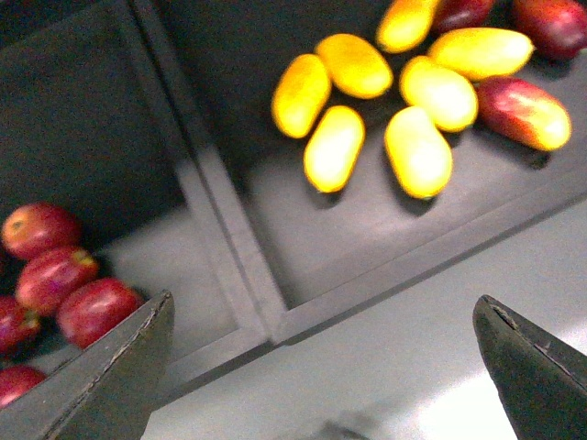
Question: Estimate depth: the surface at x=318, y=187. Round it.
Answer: about 16in

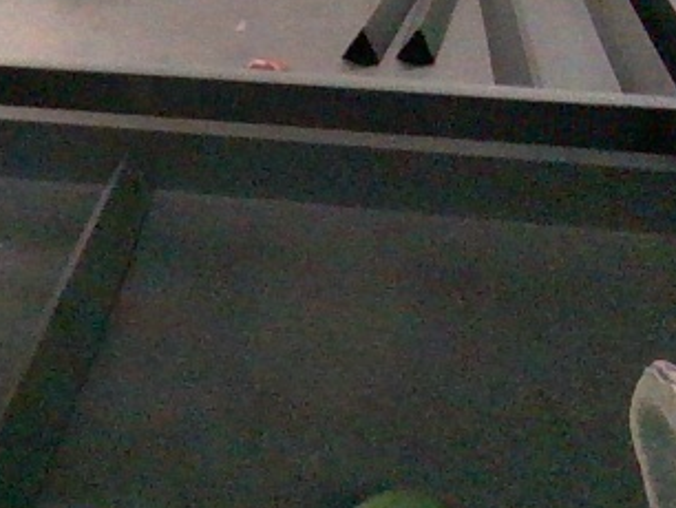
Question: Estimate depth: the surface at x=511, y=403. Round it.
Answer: about 26in

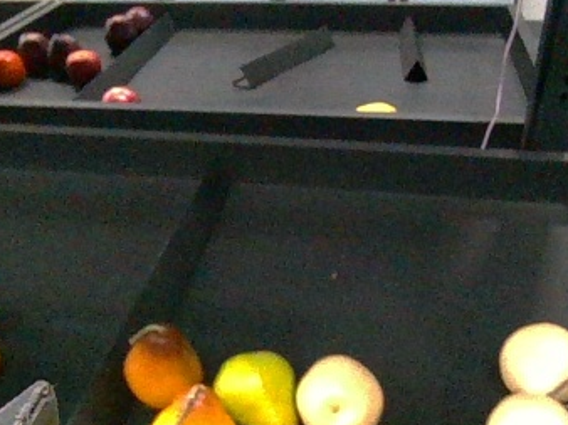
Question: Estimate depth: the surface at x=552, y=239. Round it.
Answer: about 36in

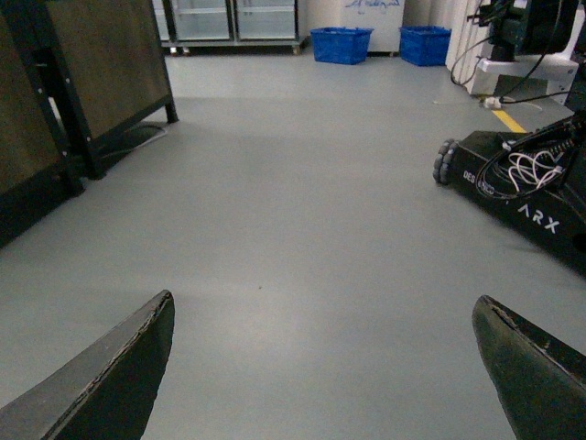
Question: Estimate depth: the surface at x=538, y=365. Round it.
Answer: about 3in

